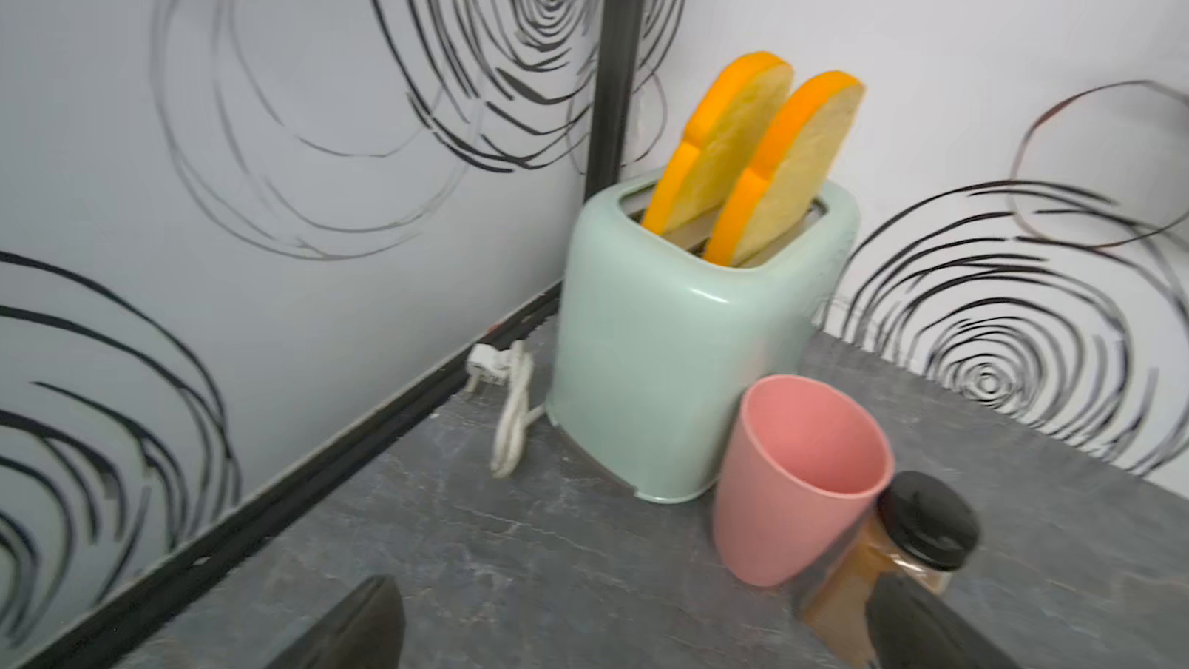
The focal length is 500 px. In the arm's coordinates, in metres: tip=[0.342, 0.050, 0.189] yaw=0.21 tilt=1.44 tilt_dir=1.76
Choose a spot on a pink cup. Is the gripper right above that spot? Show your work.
Pink cup: pixel (795, 482)
Where the gripper would land: below the picture
Error right in the picture: about 0.092 m
Error up in the picture: about 0.104 m
Picture right, in the arm's axes = (cos(yaw), sin(yaw)) = (cos(0.21), sin(0.21)) = (0.978, 0.208)
Picture up, in the arm's axes = (-sin(yaw), cos(yaw)) = (-0.208, 0.978)
Move = error right * picture right + error up * picture up = 0.092 * (0.978, 0.208) + 0.104 * (-0.208, 0.978) = (0.068, 0.121) m
Target = tip + move = (0.342, 0.050) + (0.068, 0.121) = (0.410, 0.171) m
Length of the move = sqrt(0.068^2 + 0.121^2) = 0.139 m
Lined up (within 0.02 m)? 0.139 >= 0.02, so no
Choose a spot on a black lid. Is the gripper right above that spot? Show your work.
Black lid: pixel (917, 527)
Where the gripper would land: below the picture
Error right in the picture: about 0.146 m
Error up in the picture: about 0.090 m
Picture right, in the arm's axes = (cos(yaw), sin(yaw)) = (cos(0.21), sin(0.21)) = (0.978, 0.208)
Picture up, in the arm's axes = (-sin(yaw), cos(yaw)) = (-0.208, 0.978)
Move = error right * picture right + error up * picture up = 0.146 * (0.978, 0.208) + 0.090 * (-0.208, 0.978) = (0.124, 0.118) m
Target = tip + move = (0.342, 0.050) + (0.124, 0.118) = (0.466, 0.168) m
Length of the move = sqrt(0.124^2 + 0.118^2) = 0.171 m
Lined up (within 0.02 m)? 0.171 >= 0.02, so no
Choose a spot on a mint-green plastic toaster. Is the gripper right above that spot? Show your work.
Mint-green plastic toaster: pixel (687, 352)
Where the gripper would land: below the picture
Error right in the picture: about 0.038 m
Error up in the picture: about 0.153 m
Picture right, in the arm's axes = (cos(yaw), sin(yaw)) = (cos(0.21), sin(0.21)) = (0.978, 0.208)
Picture up, in the arm's axes = (-sin(yaw), cos(yaw)) = (-0.208, 0.978)
Move = error right * picture right + error up * picture up = 0.038 * (0.978, 0.208) + 0.153 * (-0.208, 0.978) = (0.005, 0.158) m
Target = tip + move = (0.342, 0.050) + (0.005, 0.158) = (0.347, 0.208) m
Length of the move = sqrt(0.005^2 + 0.158^2) = 0.158 m
Lined up (within 0.02 m)? 0.158 >= 0.02, so no
